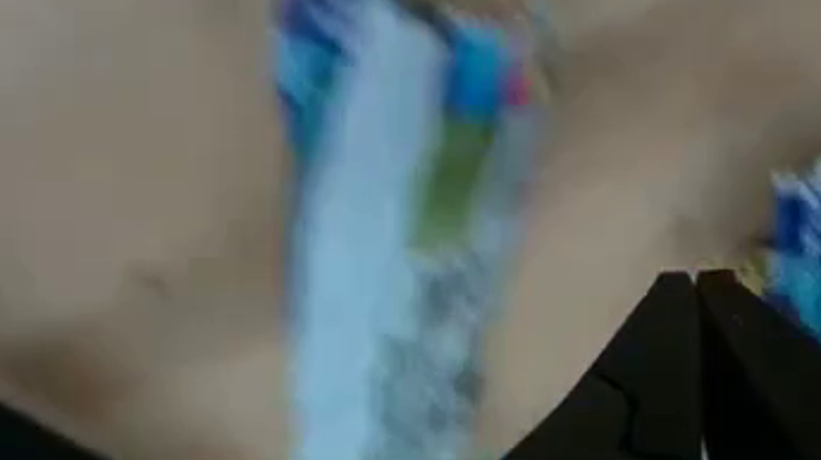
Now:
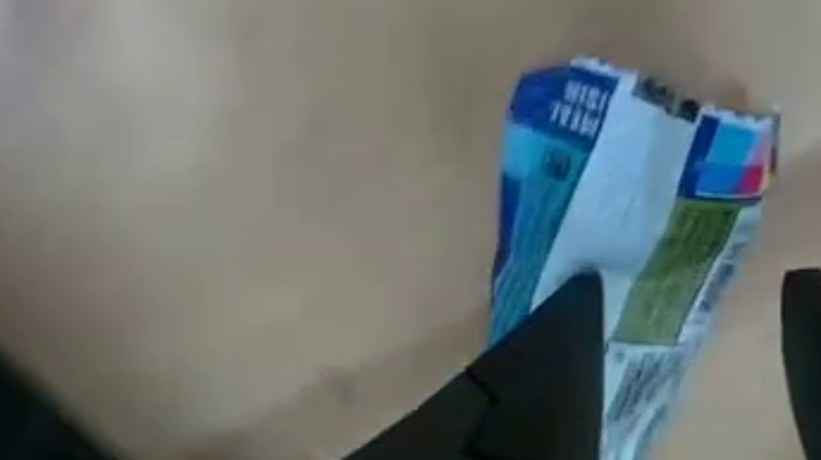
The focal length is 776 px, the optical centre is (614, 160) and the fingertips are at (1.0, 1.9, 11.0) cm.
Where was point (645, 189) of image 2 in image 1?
[412, 112]
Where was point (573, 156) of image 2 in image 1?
[341, 71]
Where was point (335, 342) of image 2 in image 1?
[138, 241]
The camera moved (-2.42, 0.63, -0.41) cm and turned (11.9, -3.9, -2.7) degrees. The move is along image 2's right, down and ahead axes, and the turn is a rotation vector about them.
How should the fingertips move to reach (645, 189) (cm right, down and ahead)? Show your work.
Same point in image 1: (412, 112)
Lens distortion: small
With the camera's turn undone = (412, 112) rotated by (-11.9, 3.9, 2.7) degrees = (465, 265)
Shift in x = 465 - 645 = -180 px
Pixels from centre = 465 - 614 = -149 px
Depth = (focal length · move right - pixels from centre · move ahead) / shift = (776 · (-2.42) - (-149) · (-0.41)) / (-180) = (-1877.92 - 61.09) / (-180) = -1939.01 / (-180) = 10.8 cm
Right of the camera = (x - centre x) · depth / focal length = (645 - 614) · 10.8 / 776 = 0.4 cm
Down from the camera = (y - centre y) · depth / focal length = (189 - 160) · 10.8 / 776 = 0.4 cm
From the fingertips = (right, down, depth) - fingertips = (0.4, 0.4, 10.8) - (1.0, 1.9, 11.0) = (-0.6, -1.5, -0.2) cm
If I closed now, would that point be between the fingertips? maybe
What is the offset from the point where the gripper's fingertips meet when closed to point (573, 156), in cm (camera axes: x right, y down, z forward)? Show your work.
Same point in image 1: (341, 71)
Lens distortion: small
With the camera's turn undone = (341, 71) rotated by (-11.9, 3.9, 2.7) degrees = (401, 222)
Shift in x = 401 - 573 = -172 px
Pixels from centre = 401 - 614 = -213 px
Depth = (focal length · move right - pixels from centre · move ahead) / shift = (776 · (-2.42) - (-213) · (-0.41)) / (-172) = (-1877.92 - 87.33) / (-172) = -1965.25 / (-172) = 11.4 cm
Right of the camera = (x - centre x) · depth / focal length = (573 - 614) · 11.4 / 776 = -0.6 cm
Down from the camera = (y - centre y) · depth / focal length = (156 - 160) · 11.4 / 776 = -0.1 cm
From the fingertips = (right, down, depth) - fingertips = (-0.6, -0.1, 11.4) - (1.0, 1.9, 11.0) = (-1.6, -2.0, 0.4) cm
If I closed now, would that point be between the fingertips? maybe
